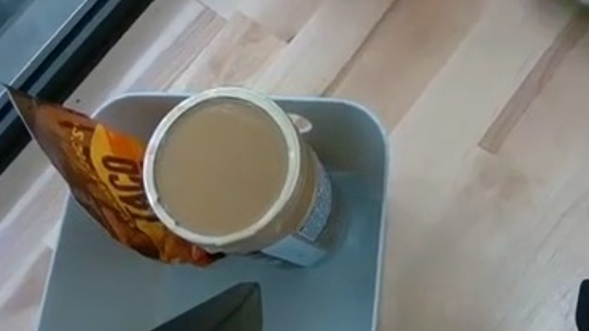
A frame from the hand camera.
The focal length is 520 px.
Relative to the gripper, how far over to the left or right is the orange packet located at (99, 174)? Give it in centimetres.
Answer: 12.3 left
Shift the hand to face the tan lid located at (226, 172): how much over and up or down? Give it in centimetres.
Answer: 6.3 left, 0.6 up
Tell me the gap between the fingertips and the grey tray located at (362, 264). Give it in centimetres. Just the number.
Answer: 17.4
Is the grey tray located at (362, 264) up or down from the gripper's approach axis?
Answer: down
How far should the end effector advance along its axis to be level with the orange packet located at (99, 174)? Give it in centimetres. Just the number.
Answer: 10.6
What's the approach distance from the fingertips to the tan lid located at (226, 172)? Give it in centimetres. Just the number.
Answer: 8.1
